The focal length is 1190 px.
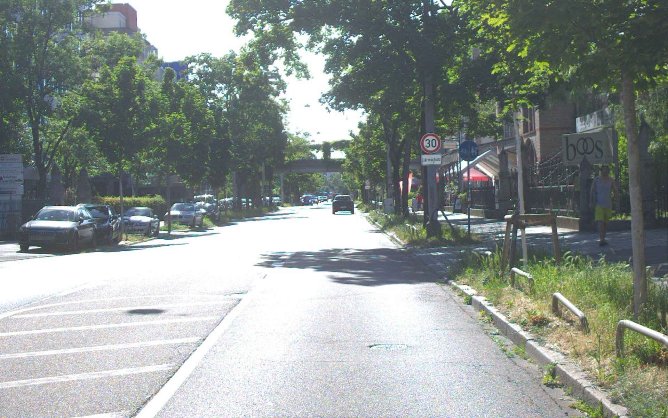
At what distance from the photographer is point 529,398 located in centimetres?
858

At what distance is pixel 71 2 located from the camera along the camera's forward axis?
64021 mm

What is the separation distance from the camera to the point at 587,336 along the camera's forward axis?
33.4 feet

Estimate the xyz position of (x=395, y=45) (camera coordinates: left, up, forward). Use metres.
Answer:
(-2.11, 5.21, 39.40)

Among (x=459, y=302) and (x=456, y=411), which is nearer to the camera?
(x=456, y=411)

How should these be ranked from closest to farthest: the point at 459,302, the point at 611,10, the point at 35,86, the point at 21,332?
the point at 611,10, the point at 21,332, the point at 459,302, the point at 35,86

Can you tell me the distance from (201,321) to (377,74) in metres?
21.5

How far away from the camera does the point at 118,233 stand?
44115 millimetres

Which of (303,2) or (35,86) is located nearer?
(303,2)

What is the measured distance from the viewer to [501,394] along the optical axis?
28.7 ft

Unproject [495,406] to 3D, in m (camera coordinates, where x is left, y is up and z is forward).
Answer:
(-1.14, -1.39, 8.27)

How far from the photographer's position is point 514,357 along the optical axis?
10693 millimetres

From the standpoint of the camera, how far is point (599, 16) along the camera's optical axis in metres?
10.0

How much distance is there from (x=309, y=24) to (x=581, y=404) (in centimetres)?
2732

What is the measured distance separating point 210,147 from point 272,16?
38569 mm

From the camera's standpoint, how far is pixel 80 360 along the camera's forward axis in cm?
1044

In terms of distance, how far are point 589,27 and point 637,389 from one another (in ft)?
12.5

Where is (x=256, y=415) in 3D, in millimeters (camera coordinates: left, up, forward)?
(502, -1393, 7943)

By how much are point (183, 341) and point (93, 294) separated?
5803 mm

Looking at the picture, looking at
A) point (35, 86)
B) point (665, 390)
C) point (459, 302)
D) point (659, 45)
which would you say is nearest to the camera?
point (665, 390)

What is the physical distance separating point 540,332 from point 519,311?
68.0 inches

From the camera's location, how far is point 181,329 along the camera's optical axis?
41.5 ft
